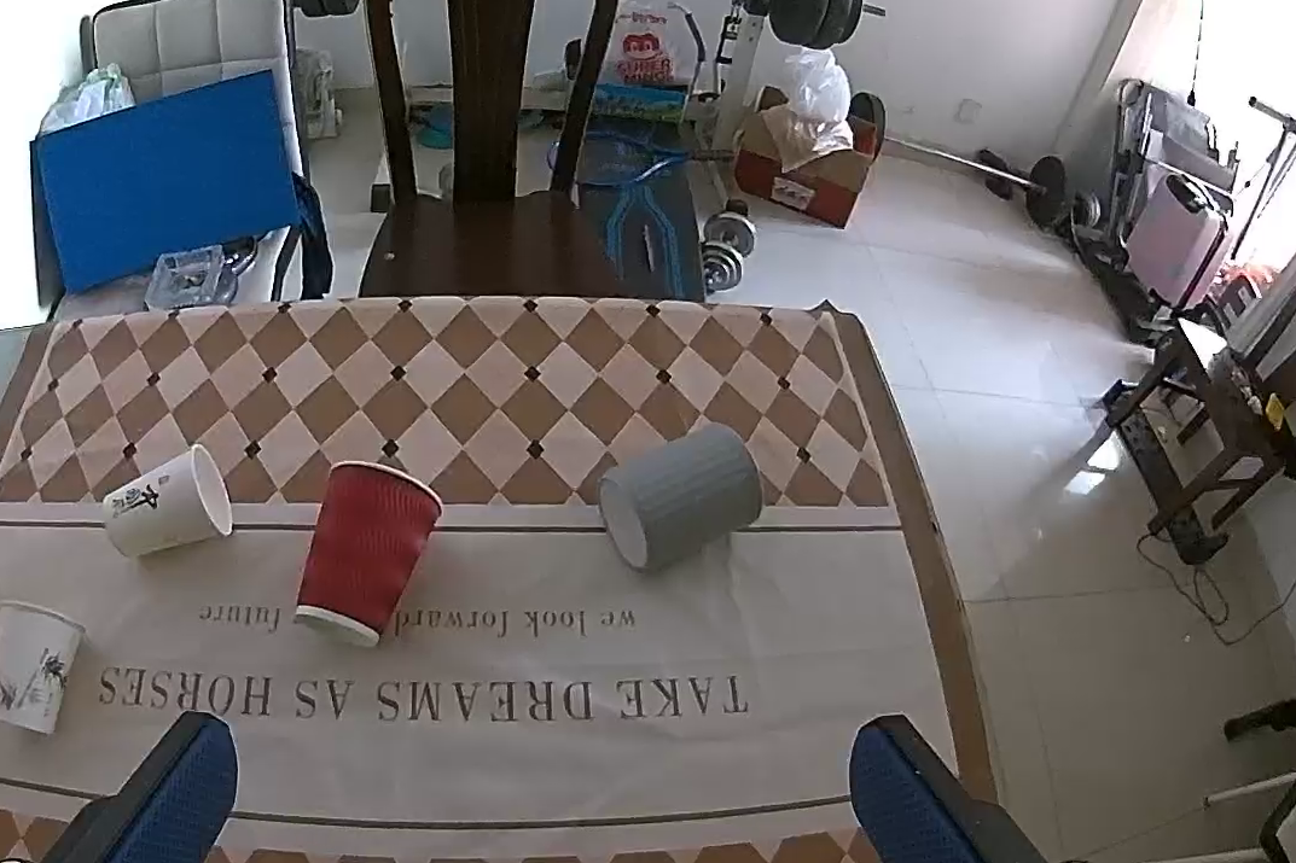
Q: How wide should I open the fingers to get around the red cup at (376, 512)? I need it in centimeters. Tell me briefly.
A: The real width of the red cup at (376, 512) is roughly 7.4 cm.
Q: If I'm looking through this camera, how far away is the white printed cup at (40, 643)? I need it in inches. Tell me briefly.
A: The distance from the camera to the white printed cup at (40, 643) is 17.4 in.
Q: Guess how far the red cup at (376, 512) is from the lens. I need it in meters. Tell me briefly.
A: Seen from the camera, the red cup at (376, 512) lies at a depth of 0.498 m.
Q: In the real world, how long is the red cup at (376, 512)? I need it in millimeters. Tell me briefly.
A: From one end to the other, the red cup at (376, 512) is roughly 120 mm.
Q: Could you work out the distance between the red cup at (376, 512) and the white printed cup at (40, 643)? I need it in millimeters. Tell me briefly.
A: The red cup at (376, 512) and the white printed cup at (40, 643) are 272 mm apart.
